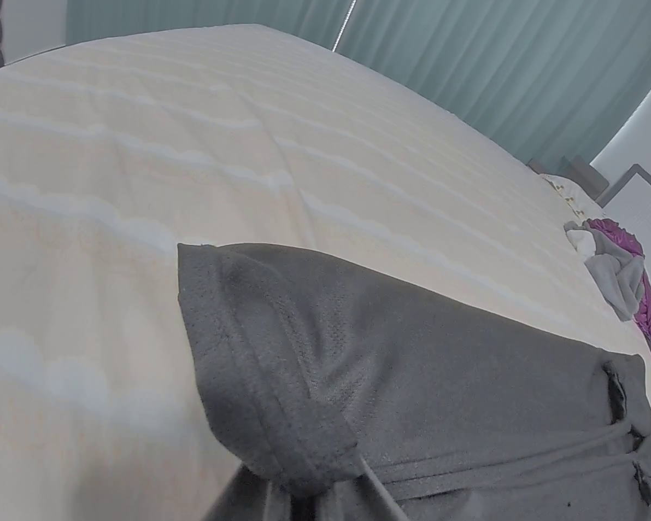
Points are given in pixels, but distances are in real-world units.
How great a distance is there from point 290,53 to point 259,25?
53.7cm

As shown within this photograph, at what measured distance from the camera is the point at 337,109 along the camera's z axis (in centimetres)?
37.5

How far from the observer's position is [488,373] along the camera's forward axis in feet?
0.525

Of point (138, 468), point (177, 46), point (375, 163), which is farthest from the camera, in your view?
point (177, 46)

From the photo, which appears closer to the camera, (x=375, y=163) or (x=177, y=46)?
(x=375, y=163)

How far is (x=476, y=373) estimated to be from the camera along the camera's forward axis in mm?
156

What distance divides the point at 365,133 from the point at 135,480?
0.382m

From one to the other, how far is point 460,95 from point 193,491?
5.725 feet

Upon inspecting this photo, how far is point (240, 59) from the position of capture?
0.410m

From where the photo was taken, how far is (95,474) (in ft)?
0.178

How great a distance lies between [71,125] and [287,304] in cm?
20.9

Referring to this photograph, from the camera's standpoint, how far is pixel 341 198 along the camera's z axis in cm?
21.6

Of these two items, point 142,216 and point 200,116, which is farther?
point 200,116

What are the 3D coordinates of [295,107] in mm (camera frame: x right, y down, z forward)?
(-33, -185, 319)

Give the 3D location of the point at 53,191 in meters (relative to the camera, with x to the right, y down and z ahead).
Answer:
(-0.145, -0.041, 0.112)

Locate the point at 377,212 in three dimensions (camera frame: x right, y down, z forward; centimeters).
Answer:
(4.1, -3.8, 22.4)

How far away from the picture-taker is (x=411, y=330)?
0.154 meters

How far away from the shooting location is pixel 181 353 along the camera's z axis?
0.095 m

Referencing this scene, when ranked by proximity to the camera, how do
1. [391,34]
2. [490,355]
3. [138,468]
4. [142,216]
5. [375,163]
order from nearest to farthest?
[138,468] < [142,216] < [490,355] < [375,163] < [391,34]

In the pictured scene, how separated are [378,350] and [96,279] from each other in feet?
0.437

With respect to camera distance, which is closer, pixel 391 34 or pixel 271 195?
pixel 271 195

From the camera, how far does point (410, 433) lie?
117 millimetres

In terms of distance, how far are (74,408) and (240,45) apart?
69.6 cm
